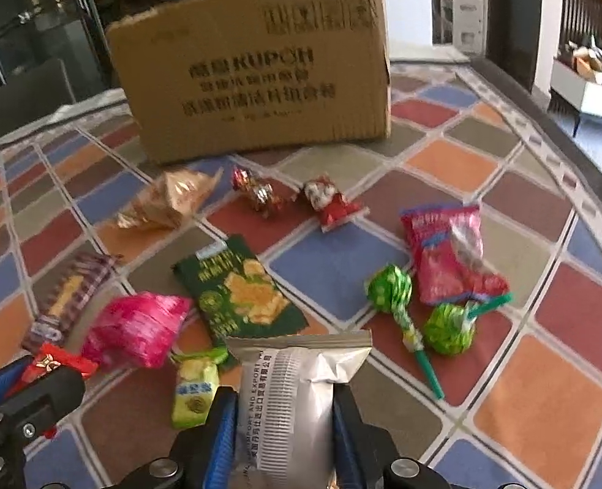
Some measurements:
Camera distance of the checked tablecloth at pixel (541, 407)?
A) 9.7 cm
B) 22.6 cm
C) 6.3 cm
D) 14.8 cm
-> D
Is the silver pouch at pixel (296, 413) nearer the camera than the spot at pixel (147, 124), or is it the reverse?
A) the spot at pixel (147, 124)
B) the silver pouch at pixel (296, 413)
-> B
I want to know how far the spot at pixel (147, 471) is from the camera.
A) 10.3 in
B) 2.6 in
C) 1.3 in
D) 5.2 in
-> B
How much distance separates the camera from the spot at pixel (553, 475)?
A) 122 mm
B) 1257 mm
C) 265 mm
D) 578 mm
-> A
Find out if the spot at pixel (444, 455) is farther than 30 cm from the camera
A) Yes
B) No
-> B
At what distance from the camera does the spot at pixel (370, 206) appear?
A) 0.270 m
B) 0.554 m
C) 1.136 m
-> A
